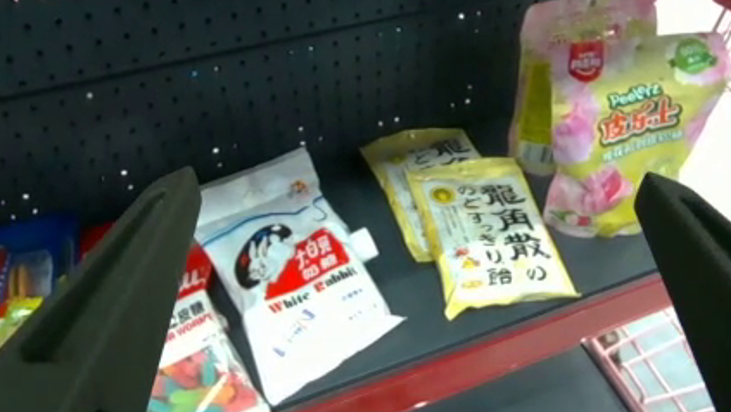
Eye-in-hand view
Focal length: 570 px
* **3D distance between the pink-and-green pouch at (614, 120) and the white candy bag at (294, 284):** 0.332 m
* **camera depth of pixel (111, 373):** 0.086 m
* **lens-to-pink-and-green pouch at (614, 120) distance:** 0.523 m
